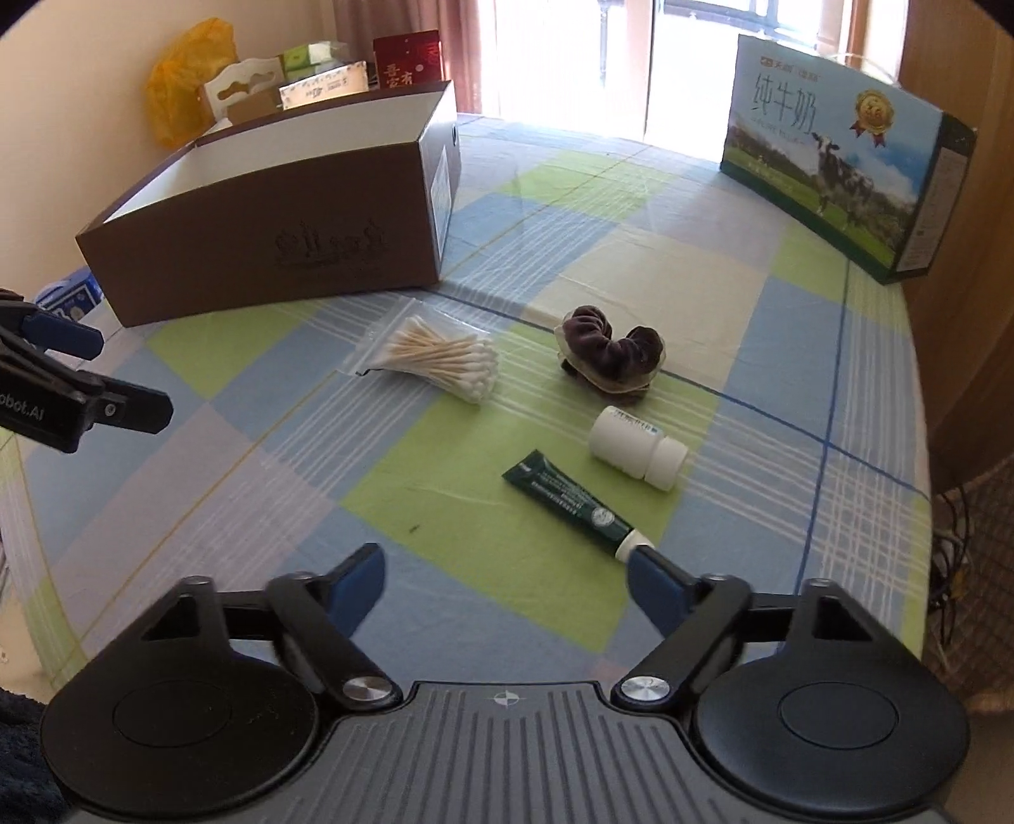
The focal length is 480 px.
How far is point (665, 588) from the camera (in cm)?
10.5
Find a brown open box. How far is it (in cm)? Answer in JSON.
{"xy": [273, 235], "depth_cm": 30.3}
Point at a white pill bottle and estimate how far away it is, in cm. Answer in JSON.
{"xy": [637, 447], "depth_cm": 22.3}
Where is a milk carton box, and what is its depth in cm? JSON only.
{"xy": [837, 184], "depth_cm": 34.6}
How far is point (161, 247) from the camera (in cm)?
29.5
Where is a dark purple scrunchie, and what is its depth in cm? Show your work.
Location: (612, 352)
Endpoints: (555, 333), (657, 371)
Apparent size = √((657 - 555)² + (371 - 333)²) = 109 px
Actual size ≈ 6.0 cm
Depth = focal length · actual size / apparent size = 480 · 6.0 / 109 = 26.4 cm
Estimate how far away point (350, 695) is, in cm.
5.6
